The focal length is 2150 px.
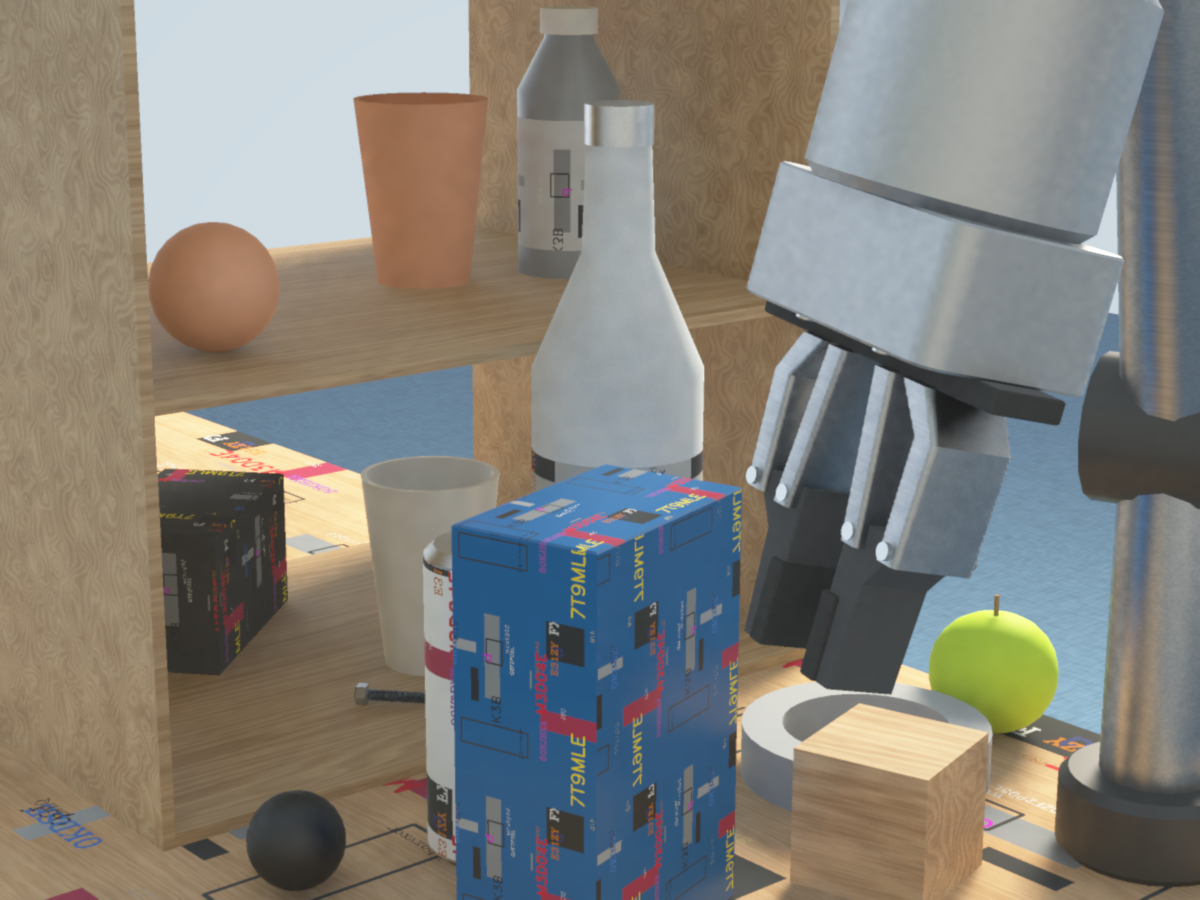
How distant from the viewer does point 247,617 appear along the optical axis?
1.12 metres

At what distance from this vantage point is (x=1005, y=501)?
14.147ft

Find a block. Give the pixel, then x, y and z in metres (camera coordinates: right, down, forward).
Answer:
(888, 806), at (0.113, 0.139, 0.840)

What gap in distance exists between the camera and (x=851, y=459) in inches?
21.49

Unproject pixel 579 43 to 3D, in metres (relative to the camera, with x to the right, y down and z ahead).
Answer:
(-0.011, -0.210, 1.112)

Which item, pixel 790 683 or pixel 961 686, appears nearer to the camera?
pixel 961 686

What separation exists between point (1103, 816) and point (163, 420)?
3.086 ft

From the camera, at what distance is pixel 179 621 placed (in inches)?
42.47

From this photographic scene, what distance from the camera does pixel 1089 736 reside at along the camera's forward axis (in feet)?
3.37

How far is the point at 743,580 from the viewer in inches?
45.85

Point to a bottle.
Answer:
(557, 139)

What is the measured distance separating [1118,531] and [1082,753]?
107 mm

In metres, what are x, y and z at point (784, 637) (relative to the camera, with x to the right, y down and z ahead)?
(0.047, 0.048, 0.552)

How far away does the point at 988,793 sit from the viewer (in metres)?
0.96

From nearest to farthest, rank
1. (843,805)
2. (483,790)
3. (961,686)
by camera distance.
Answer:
1. (483,790)
2. (843,805)
3. (961,686)

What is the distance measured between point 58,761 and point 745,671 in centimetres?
34.6

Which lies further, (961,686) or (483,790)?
(961,686)

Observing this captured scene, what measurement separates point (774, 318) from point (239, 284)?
1.023 feet

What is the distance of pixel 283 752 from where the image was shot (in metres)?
0.99
